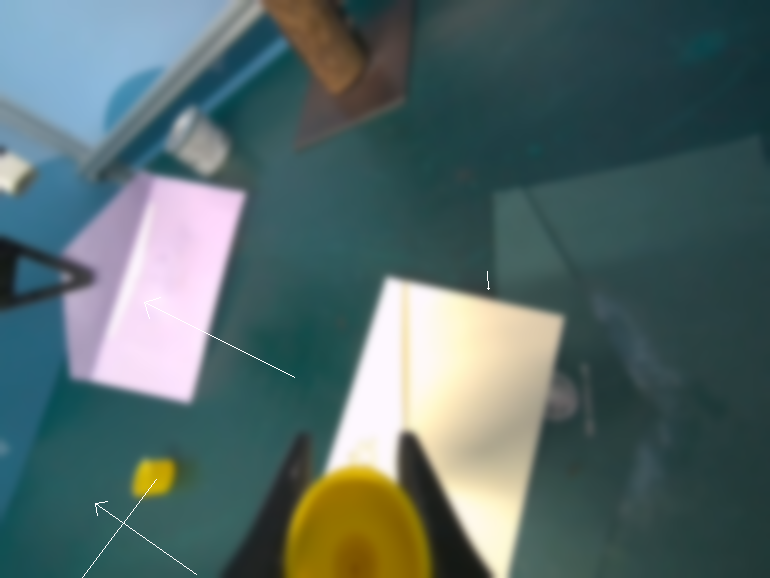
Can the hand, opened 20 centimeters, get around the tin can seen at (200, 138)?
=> Yes.
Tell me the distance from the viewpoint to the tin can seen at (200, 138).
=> Approx. 46.0 centimeters.
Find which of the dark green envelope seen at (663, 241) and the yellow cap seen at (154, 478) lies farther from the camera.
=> The yellow cap.
